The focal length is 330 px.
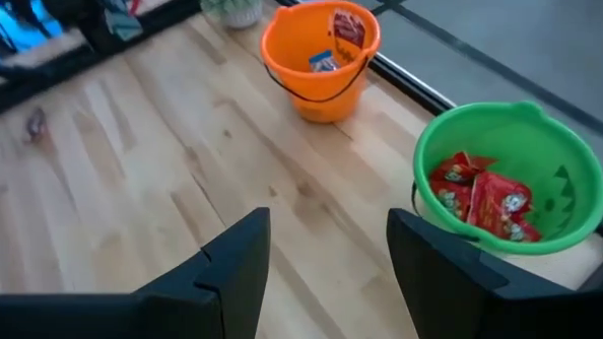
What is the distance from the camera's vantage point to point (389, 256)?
1.385 ft

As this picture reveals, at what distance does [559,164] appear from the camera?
0.34 meters

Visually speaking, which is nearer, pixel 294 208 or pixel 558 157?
pixel 558 157

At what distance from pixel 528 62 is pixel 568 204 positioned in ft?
5.61

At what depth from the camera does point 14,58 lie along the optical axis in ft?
2.51

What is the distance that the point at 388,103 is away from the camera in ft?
1.82

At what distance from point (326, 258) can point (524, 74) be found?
1.71 meters

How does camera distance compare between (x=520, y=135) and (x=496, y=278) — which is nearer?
(x=496, y=278)

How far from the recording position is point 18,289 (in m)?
0.46

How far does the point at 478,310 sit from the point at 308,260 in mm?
386

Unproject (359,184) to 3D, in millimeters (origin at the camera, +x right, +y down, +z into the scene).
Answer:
(85, 21, 482)

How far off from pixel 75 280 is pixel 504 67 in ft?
6.34

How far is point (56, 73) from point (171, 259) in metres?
0.52

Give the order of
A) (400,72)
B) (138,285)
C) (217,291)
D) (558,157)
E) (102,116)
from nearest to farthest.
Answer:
1. (217,291)
2. (558,157)
3. (138,285)
4. (400,72)
5. (102,116)

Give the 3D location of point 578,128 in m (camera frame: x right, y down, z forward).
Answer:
(1.216, -0.181, 1.423)

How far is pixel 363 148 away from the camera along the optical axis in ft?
1.68

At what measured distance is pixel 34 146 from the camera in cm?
61.0

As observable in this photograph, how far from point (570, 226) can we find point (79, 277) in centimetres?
58.8

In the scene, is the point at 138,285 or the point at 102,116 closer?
the point at 138,285

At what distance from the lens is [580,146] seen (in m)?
0.32

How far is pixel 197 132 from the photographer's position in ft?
1.89

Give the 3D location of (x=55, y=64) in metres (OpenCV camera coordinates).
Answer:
(-0.533, -0.227, 0.719)

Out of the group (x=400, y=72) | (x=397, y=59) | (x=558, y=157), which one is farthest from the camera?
(x=397, y=59)
